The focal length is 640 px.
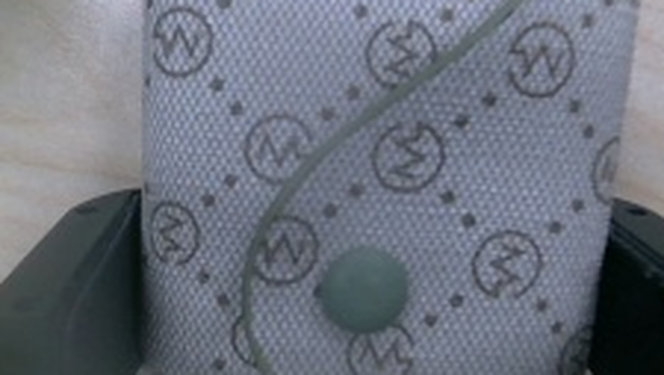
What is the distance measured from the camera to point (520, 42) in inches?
2.96

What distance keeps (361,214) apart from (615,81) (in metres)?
0.034

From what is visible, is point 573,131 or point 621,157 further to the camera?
point 621,157

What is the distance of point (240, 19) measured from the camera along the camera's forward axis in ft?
0.255

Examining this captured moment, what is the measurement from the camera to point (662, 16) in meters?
0.100

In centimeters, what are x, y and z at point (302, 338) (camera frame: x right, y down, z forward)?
(-0.4, 1.8, 7.7)

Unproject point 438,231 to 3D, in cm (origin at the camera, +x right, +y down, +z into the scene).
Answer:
(1.3, 0.5, 7.8)

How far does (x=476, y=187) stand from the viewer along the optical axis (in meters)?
0.077

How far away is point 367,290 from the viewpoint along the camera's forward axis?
0.076 m

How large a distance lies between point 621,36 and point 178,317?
65 millimetres

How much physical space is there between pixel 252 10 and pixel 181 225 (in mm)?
29

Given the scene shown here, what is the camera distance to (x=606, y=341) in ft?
0.273

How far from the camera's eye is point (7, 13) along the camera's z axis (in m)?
0.096

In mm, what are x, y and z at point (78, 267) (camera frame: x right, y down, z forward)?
(-28, 9, 69)

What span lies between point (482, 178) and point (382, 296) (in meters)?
0.018

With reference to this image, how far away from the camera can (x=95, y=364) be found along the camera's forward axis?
0.070m

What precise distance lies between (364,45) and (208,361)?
1.78 inches

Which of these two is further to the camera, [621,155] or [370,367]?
[621,155]

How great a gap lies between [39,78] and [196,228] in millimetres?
40

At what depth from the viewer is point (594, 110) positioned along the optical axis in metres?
0.078

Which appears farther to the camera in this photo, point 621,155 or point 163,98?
point 621,155
